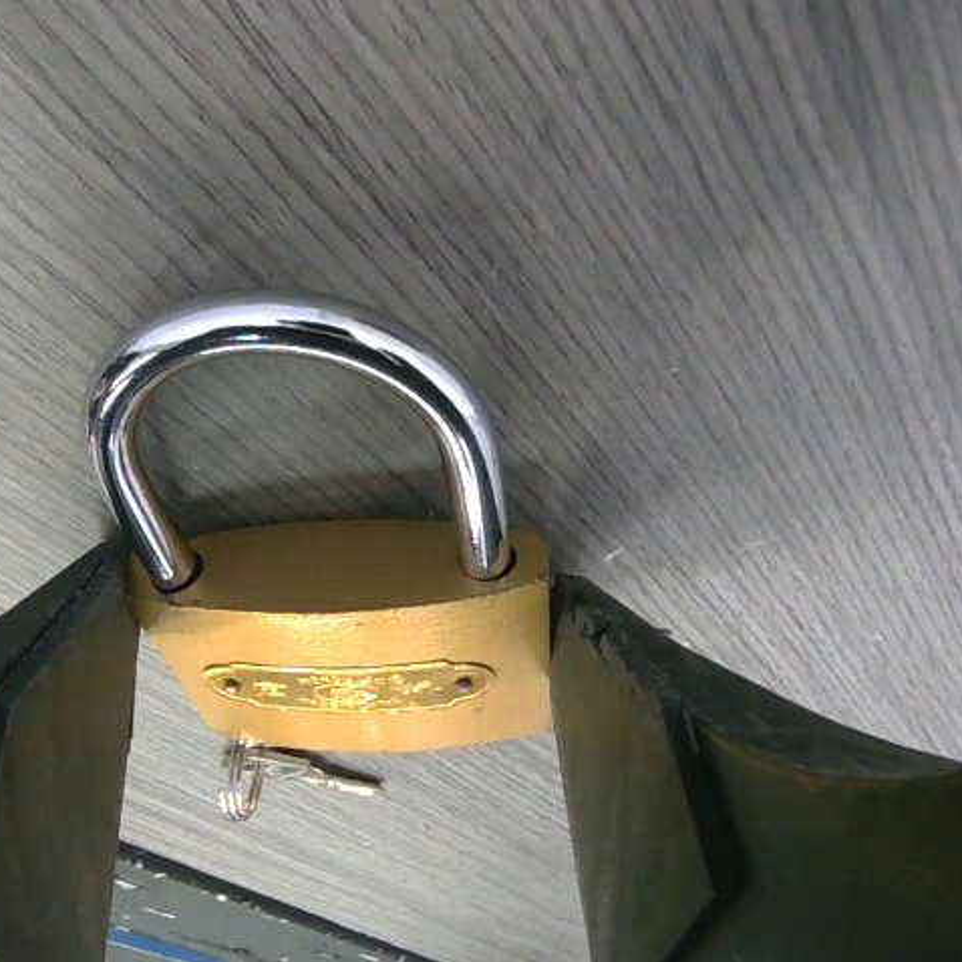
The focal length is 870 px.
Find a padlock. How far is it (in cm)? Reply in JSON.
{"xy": [347, 632], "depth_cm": 13.1}
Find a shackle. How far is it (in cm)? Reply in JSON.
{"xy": [312, 327], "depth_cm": 10.5}
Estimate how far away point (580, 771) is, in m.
0.120
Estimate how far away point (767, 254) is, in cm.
10.3
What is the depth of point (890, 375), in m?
0.116
